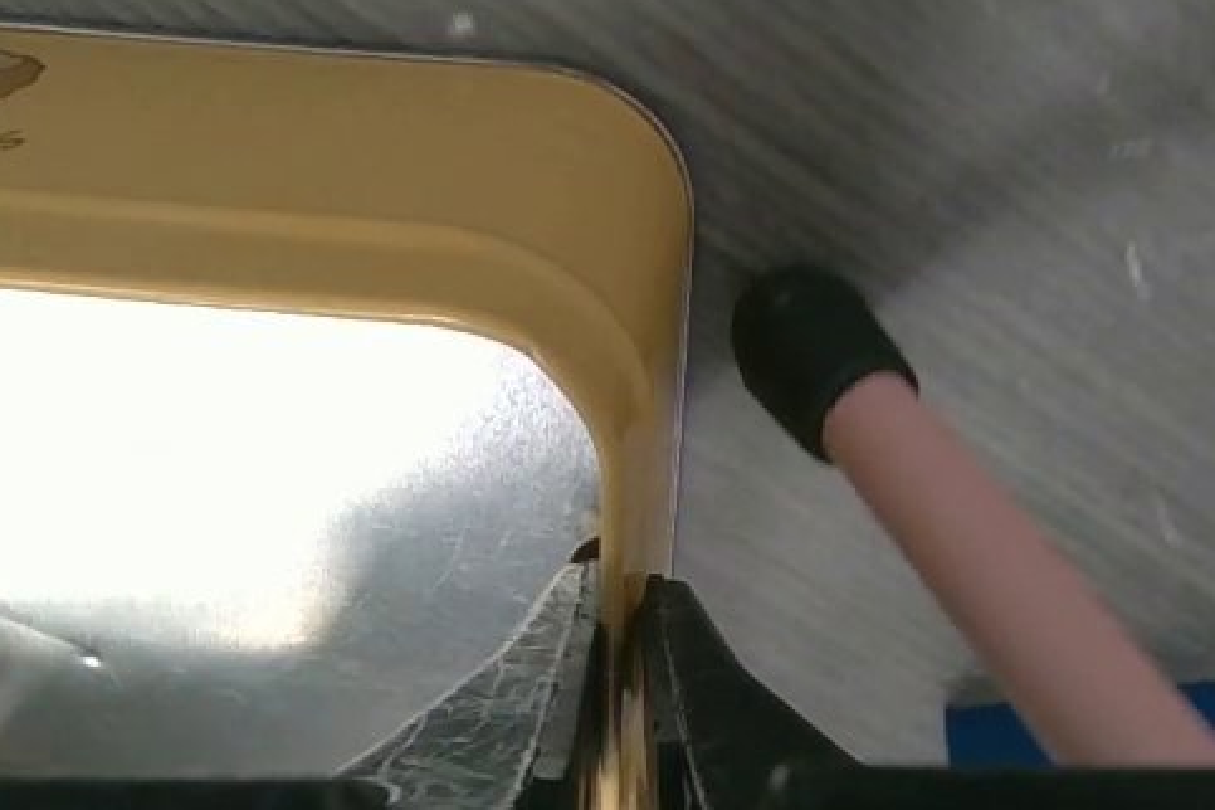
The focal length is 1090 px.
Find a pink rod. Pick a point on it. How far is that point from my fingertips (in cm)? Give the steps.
Where the fingertips would meet: pixel (617, 594), depth ≈ 14.9 cm
Pink rod: pixel (1103, 708), depth ≈ 10.2 cm
Forward = object depth - fingertip depth = 10.2 - 14.9 = -4.7 cm
Right of the fingertips ≈ 4.7 cm
Down from the fingertips ≈ 0.6 cm
Distance = sqrt(forward^2 + right^2 + down^2) = sqrt((-4.7)^2 + 4.7^2 + 0.6^2) = 6.7 cm
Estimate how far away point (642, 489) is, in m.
0.125
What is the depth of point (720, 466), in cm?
18.0
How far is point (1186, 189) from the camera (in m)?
0.140
